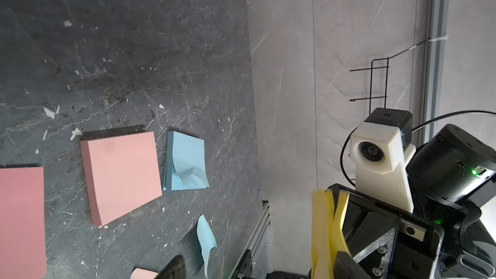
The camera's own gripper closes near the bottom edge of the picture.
TCP lateral offset to the pink page located at (15, 225) (meters) = 0.169 to the left
the pink page located at (15, 225) approach depth from fingertips (meters) = 0.049
